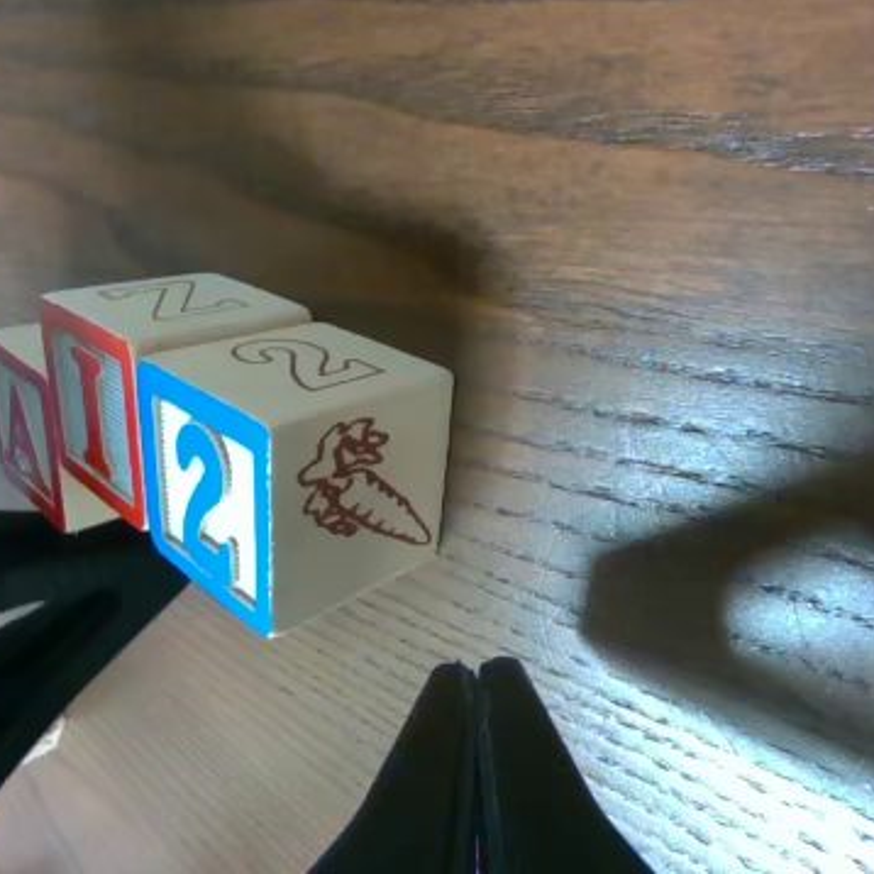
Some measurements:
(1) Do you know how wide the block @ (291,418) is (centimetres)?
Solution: ~4.1 cm
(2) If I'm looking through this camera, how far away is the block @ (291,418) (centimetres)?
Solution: ~8.8 cm
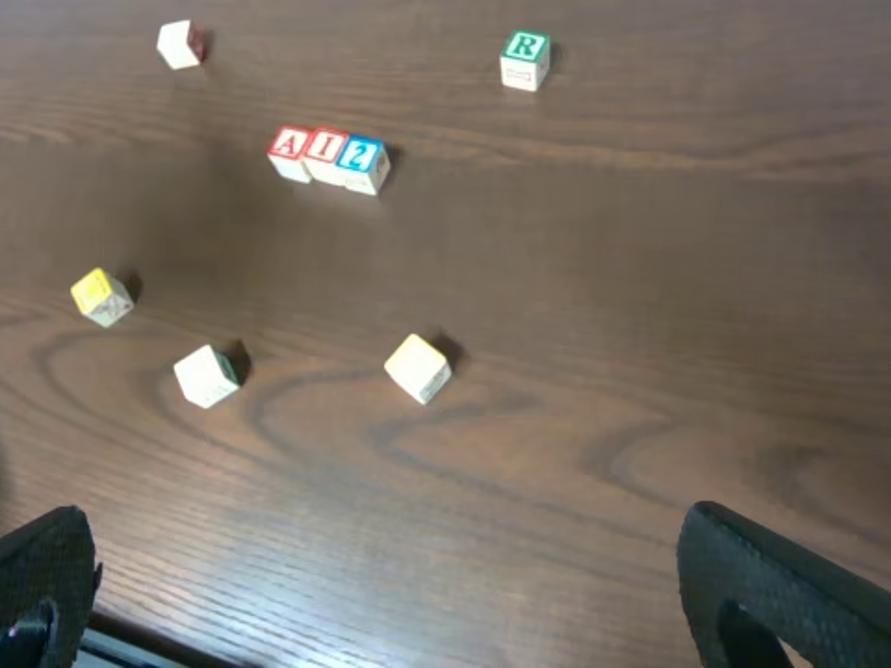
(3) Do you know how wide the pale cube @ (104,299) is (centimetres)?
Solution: ~4.4 cm
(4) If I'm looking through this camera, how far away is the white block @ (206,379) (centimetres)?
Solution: ~42.1 cm
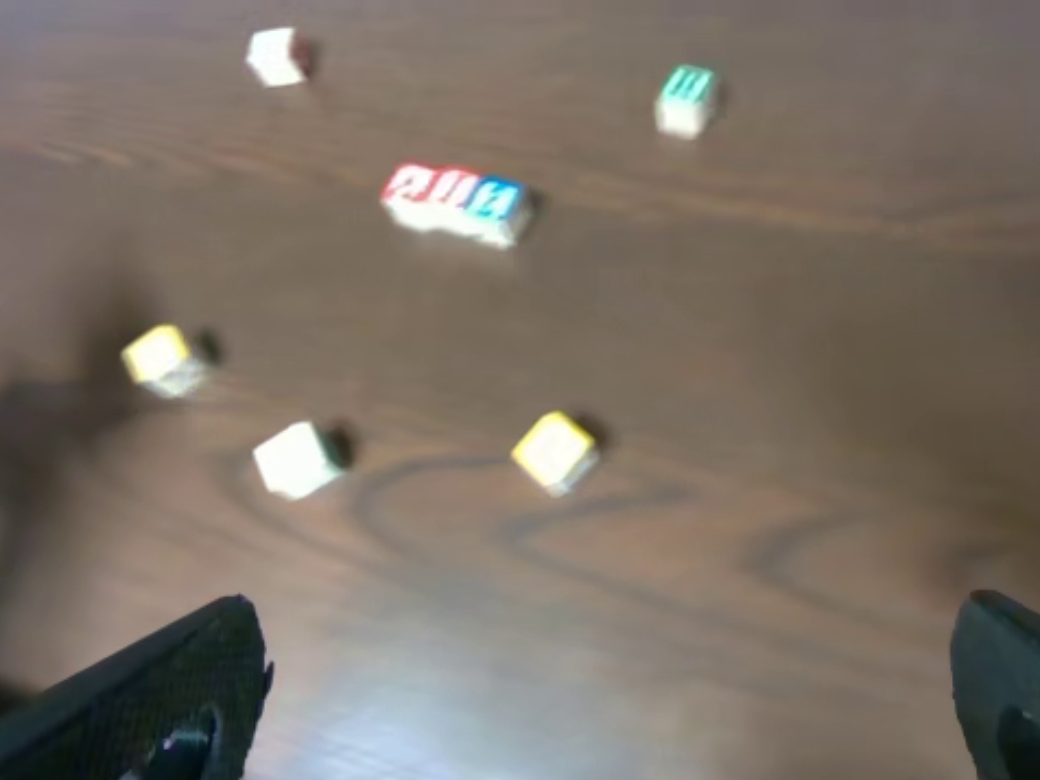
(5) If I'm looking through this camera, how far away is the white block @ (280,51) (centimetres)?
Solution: ~54.7 cm
